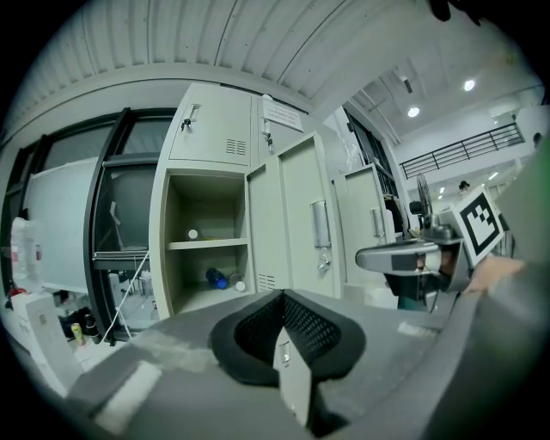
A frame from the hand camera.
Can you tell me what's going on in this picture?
A wide fisheye view over a gripper shows a pale metal locker with one compartment open and a few small items on its shelves, in a room with windows and ceiling lights.

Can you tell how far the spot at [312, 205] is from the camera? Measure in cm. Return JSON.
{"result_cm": 24.6}

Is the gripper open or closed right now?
It looks closed, or nearly so

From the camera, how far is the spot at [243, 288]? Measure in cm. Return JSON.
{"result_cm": 46.0}

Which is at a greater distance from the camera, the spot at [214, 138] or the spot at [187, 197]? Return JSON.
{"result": "spot at [187, 197]"}

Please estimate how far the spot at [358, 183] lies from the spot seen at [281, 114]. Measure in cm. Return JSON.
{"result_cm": 49.0}

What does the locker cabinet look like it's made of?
Painted metal

